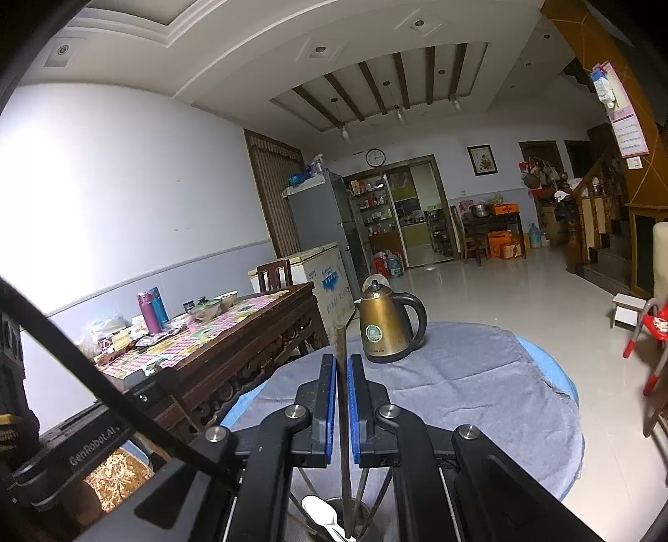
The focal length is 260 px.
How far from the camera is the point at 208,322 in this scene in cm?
96.1

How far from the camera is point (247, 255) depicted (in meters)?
2.393

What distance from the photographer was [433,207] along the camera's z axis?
4.682 m

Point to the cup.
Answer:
(338, 508)

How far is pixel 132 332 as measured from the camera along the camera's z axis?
3.227 feet

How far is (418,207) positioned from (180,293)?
178.72 inches

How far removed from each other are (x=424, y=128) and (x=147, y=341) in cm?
512.4

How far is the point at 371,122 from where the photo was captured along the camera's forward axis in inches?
145.60

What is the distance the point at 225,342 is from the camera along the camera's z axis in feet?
2.313

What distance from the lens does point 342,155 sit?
14.882ft

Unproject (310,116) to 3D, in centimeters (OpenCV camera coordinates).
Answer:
(-40.7, -259.4, 309.0)

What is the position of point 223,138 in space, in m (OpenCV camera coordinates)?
(-1.231, -1.658, 2.165)

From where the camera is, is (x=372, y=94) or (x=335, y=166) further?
(x=335, y=166)

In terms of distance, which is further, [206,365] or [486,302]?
[486,302]

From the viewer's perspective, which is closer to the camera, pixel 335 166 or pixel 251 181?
pixel 251 181

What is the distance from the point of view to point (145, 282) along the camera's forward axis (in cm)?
130.8

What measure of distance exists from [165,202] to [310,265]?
1.320 m

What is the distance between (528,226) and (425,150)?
245.3 cm
